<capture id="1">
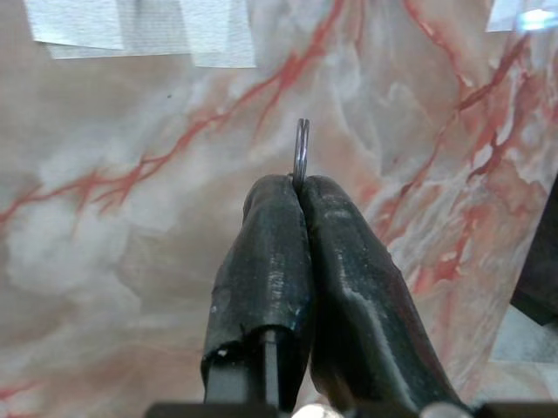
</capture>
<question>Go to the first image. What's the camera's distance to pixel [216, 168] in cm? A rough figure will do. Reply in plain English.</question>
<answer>In camera coordinates, pixel [216, 168] has a depth of 20 centimetres.</answer>
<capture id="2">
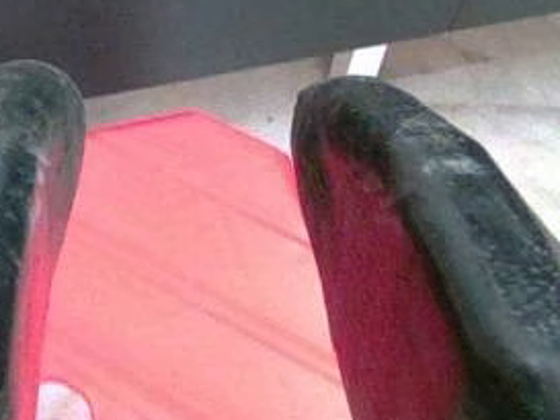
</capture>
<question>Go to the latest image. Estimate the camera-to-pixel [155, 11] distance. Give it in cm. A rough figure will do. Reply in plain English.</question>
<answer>The camera sees pixel [155, 11] at a depth of 58 centimetres.</answer>
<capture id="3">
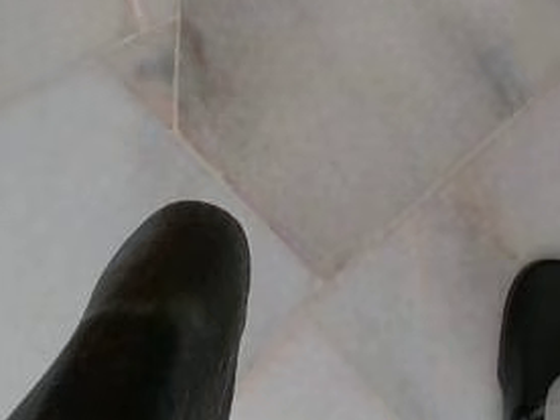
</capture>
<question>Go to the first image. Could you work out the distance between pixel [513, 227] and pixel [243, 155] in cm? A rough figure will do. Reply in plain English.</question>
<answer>Straight-line distance, pixel [513, 227] to pixel [243, 155]: 35 centimetres.</answer>
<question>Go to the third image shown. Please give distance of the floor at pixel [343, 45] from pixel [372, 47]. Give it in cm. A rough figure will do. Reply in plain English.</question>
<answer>Straight-line distance, the floor at pixel [343, 45] to pixel [372, 47]: 2 centimetres.</answer>
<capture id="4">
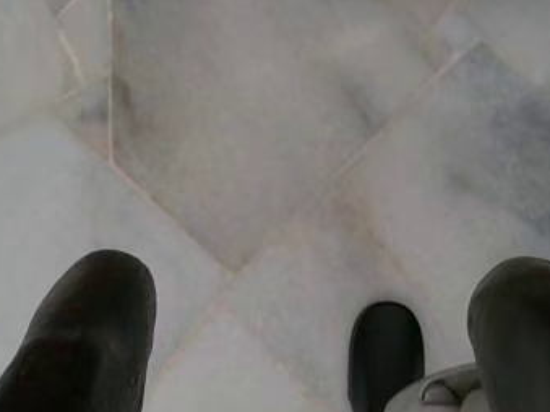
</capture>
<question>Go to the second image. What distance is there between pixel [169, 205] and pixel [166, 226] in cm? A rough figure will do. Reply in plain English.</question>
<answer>As the crow flies, pixel [169, 205] to pixel [166, 226] is 1 centimetre.</answer>
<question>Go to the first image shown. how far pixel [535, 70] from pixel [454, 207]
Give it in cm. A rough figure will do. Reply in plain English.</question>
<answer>The estimated distance from pixel [454, 207] to pixel [535, 70] is 14 centimetres.</answer>
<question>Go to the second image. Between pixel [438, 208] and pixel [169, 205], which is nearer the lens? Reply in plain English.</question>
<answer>Checking pixel [169, 205] against pixel [438, 208], the one with less depth is pixel [438, 208].</answer>
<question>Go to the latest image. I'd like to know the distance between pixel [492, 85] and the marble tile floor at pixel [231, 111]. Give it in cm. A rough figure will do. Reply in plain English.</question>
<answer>As the crow flies, pixel [492, 85] to the marble tile floor at pixel [231, 111] is 26 centimetres.</answer>
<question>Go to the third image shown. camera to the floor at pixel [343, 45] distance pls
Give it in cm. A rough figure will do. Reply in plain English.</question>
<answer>In camera coordinates, the floor at pixel [343, 45] has a depth of 65 centimetres.</answer>
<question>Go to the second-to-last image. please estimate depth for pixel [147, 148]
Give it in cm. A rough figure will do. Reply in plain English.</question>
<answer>Pixel [147, 148] appears at a camera distance of 68 centimetres.</answer>
